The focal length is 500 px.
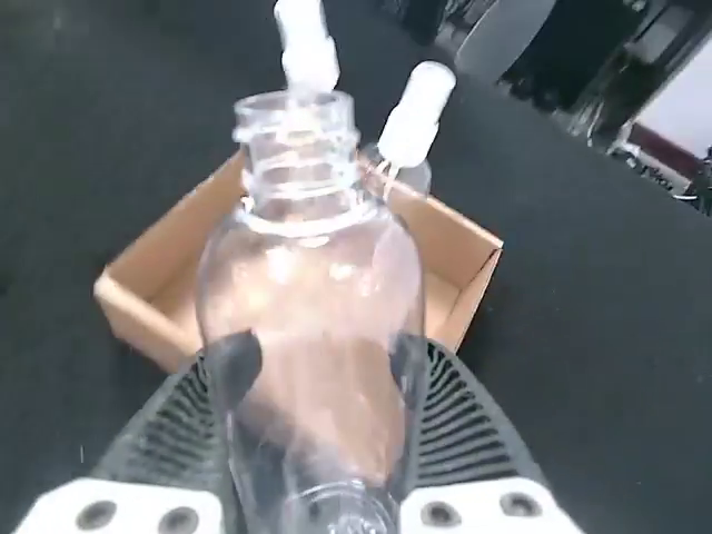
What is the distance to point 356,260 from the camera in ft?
0.287

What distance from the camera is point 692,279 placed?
0.347 m

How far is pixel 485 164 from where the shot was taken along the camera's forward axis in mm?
375

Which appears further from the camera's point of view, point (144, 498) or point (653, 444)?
point (653, 444)

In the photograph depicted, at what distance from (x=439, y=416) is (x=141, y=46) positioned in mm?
370

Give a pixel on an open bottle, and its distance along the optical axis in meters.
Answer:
(306, 234), 0.084 meters

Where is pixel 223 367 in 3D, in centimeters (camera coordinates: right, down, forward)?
(-2.4, 2.0, 9.5)

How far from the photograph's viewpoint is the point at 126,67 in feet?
1.171

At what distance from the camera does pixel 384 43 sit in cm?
41.2

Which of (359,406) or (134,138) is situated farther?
(134,138)

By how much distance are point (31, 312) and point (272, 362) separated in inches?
9.14

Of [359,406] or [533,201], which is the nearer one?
[359,406]

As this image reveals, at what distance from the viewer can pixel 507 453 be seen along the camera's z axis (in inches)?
3.40

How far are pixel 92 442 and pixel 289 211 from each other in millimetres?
213

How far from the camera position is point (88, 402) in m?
0.248

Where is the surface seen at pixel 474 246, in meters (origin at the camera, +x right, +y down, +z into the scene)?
(0.072, -0.010, 0.289)

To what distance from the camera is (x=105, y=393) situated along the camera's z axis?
25.1 cm

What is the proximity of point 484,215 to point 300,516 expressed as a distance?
283 mm
